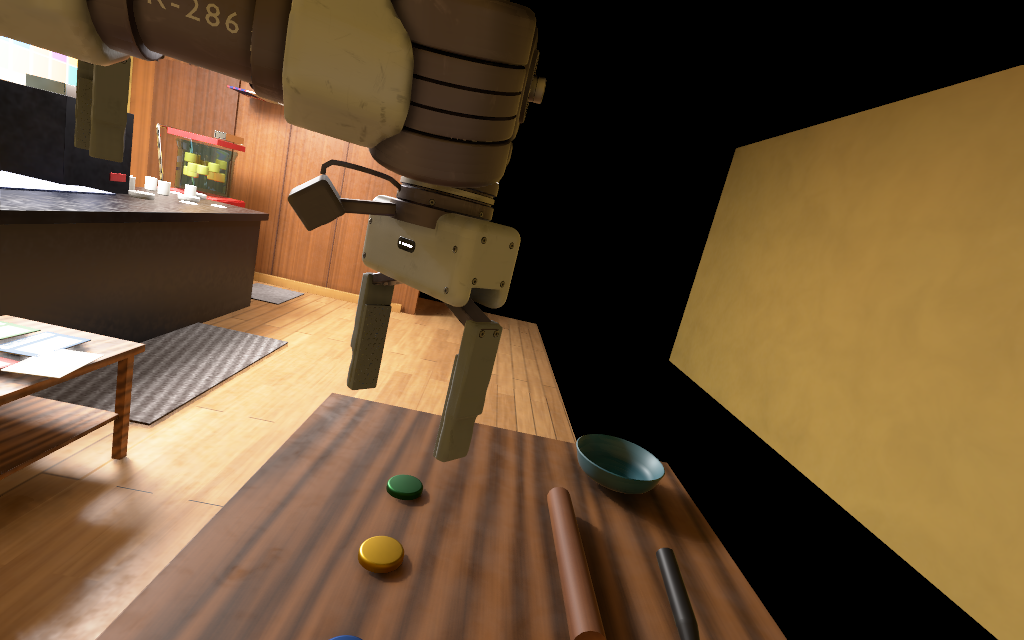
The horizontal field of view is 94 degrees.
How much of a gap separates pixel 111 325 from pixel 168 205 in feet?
3.001

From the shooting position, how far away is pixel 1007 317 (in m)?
2.365

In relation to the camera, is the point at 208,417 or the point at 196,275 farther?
the point at 196,275

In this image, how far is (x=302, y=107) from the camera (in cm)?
20.4

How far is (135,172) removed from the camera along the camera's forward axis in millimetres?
4974

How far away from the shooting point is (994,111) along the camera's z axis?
266.5 centimetres

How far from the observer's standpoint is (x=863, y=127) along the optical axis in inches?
143.87

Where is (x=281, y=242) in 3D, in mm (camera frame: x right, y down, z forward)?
(-2490, -837, 5159)

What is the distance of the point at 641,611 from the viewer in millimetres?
567

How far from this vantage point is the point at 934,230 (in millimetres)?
2866

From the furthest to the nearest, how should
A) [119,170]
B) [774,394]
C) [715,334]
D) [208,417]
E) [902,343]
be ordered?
[715,334] → [774,394] → [119,170] → [902,343] → [208,417]

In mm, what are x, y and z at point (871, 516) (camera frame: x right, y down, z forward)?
(2148, 1174, 2854)

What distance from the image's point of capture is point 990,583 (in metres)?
2.186

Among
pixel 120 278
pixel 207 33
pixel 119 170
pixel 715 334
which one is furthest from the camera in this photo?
pixel 715 334

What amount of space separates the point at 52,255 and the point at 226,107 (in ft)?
10.723

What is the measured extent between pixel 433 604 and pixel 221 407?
243.3 centimetres

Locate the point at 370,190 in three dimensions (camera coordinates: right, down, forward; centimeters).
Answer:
(-150.1, -137.4, 506.8)

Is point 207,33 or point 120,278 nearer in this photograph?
point 207,33

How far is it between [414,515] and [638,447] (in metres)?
0.461

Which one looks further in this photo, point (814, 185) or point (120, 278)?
point (814, 185)

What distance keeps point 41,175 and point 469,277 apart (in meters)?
3.698

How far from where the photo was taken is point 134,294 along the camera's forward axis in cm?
281.7

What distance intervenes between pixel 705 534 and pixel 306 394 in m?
2.588
